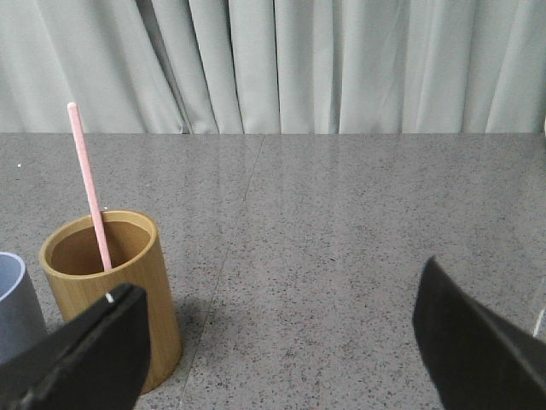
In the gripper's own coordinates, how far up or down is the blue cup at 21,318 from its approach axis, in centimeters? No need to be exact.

13 down

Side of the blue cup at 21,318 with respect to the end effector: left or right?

left

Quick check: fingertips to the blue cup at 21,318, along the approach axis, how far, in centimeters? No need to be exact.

17

